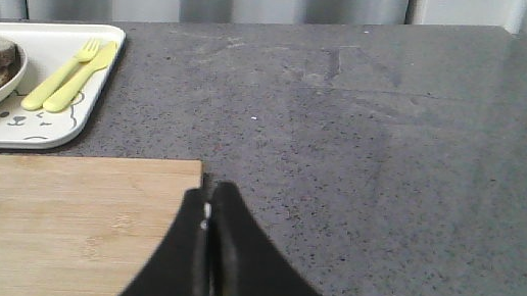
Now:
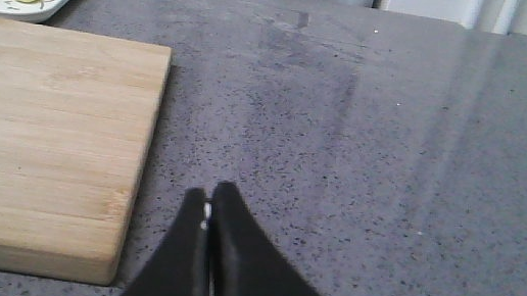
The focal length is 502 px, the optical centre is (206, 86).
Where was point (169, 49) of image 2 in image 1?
[199, 163]
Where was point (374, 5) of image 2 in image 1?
[408, 18]
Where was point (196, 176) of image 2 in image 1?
out of view
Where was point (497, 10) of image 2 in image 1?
out of view
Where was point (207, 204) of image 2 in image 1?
on the gripper
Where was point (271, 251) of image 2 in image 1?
on the gripper
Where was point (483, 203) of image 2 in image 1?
out of view
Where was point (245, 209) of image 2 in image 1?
on the gripper
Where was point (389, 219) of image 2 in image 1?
out of view
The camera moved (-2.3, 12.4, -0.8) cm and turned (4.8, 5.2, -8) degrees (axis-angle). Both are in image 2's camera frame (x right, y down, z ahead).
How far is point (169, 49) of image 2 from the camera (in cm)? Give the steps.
Same point in image 1: (199, 163)
Lens distortion: small
Without the rotation = (199, 163) rotated by (-4.8, -5.2, 8) degrees = (139, 202)
Disparity in y = 202 - 49 = 153 px
Pixels from centre = 202 - 86 = 116 px
Depth = (focal length × move down - pixels from centre × move ahead) / disparity = (502 × 12.4 - 116 × (-0.8)) / 153 = (6224.8 - (-92.8)) / 153 = 6317.6 / 153 = 41.3 cm
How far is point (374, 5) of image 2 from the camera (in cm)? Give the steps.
Same point in image 1: (408, 18)
Lens distortion: small
Without the rotation = (408, 18) rotated by (-4.8, -5.2, 8) degrees = (360, 86)
Disparity in y = 86 - 5 = 81 px
Pixels from centre = 86 - 86 = 0 px
Depth = (focal length × move down - pixels from centre × move ahead) / disparity = (502 × 12.4 - 0 × (-0.8)) / 81 = (6224.8 - 0) / 81 = 6224.8 / 81 = 76.8 cm
